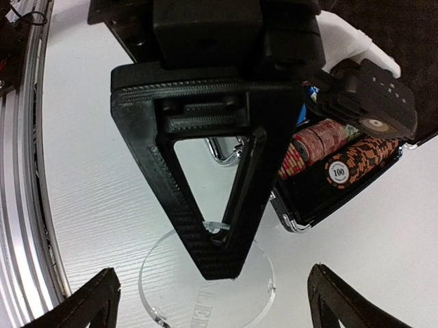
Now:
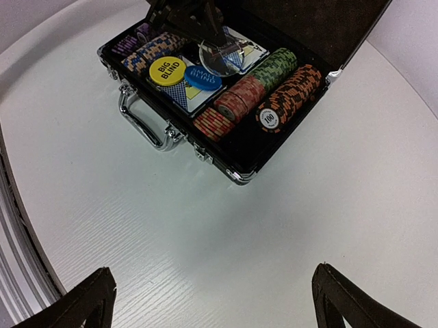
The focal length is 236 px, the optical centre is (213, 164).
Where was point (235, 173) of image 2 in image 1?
[291, 222]
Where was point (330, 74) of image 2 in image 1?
[405, 145]
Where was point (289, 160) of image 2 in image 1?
[339, 218]
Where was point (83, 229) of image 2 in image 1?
[106, 217]
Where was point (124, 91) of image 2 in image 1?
hidden
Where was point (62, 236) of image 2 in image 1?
[79, 215]
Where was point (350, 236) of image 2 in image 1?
hidden
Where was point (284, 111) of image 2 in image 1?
[357, 171]
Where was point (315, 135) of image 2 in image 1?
[369, 200]
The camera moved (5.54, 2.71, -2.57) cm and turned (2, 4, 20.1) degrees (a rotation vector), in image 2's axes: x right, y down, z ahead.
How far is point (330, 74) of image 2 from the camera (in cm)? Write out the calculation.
In image 1: (405, 145)
Lens distortion: too large to triangulate
Depth by eye ≈ 29.7 cm
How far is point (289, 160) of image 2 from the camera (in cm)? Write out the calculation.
In image 1: (339, 218)
Lens distortion: too large to triangulate
Depth by eye ≈ 29.7 cm
